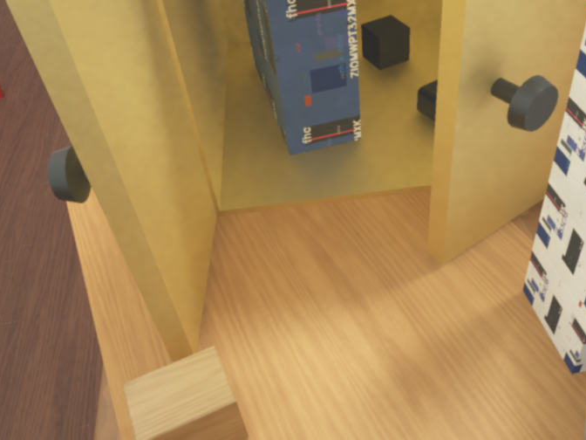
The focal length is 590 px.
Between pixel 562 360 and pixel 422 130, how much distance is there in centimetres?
21.8

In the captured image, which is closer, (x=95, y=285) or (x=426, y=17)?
(x=95, y=285)

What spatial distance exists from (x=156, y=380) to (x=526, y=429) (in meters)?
0.19

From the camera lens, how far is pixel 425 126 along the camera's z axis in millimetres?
475

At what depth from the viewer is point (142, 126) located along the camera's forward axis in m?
0.28

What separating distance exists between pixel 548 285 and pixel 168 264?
20.3cm

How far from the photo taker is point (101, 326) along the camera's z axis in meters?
0.37

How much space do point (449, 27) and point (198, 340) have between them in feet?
0.73

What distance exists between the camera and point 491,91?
0.983ft

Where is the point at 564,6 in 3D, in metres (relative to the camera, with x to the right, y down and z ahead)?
(0.138, -0.109, 0.297)

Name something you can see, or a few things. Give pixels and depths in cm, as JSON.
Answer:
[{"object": "cube", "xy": [385, 42], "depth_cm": 52.8}, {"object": "block", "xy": [185, 402], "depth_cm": 28.5}]

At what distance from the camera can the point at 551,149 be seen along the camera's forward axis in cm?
37.2

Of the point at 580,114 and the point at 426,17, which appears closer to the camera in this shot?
the point at 580,114

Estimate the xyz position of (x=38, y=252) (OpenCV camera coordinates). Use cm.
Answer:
(-55.7, 7.2, 132.8)

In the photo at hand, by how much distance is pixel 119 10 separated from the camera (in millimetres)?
263

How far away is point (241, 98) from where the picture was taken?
21.11 inches

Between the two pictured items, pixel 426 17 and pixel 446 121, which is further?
pixel 426 17

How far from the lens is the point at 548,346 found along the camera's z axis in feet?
1.06
